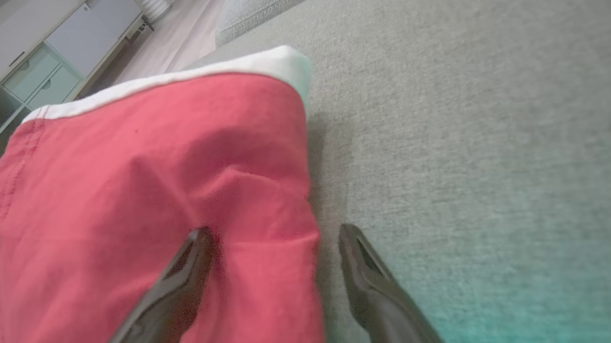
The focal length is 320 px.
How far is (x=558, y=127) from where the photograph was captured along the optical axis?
9.7cm

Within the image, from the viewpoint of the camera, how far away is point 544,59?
115mm

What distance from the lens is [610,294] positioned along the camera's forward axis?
2.71 inches

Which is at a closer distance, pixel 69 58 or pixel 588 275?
pixel 588 275

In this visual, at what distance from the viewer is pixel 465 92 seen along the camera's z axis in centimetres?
12.1

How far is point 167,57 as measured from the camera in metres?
1.99

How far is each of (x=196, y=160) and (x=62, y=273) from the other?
58mm

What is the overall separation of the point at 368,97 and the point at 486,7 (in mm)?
61

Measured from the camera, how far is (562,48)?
0.11 m

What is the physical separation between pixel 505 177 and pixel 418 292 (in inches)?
1.62

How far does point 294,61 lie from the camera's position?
5.21 inches

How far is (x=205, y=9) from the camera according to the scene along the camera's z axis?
2.27 meters

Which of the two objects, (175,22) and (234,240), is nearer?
(234,240)

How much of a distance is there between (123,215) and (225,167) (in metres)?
0.04

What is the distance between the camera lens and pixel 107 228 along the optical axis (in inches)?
3.62

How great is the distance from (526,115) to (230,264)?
10.1 cm

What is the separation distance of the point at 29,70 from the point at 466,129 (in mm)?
2500

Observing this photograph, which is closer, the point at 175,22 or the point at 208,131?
the point at 208,131

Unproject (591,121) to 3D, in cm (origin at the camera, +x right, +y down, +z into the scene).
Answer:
(7.8, -1.4, 9.4)

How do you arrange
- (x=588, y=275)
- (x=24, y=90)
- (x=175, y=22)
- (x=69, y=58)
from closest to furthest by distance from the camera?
(x=588, y=275)
(x=24, y=90)
(x=69, y=58)
(x=175, y=22)

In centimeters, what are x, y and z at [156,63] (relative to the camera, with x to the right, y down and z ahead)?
(-98.1, -71.2, 206.3)

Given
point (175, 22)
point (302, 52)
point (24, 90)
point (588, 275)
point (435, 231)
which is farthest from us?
point (175, 22)

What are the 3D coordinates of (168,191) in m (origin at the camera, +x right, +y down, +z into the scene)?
(-0.044, 0.006, 0.097)
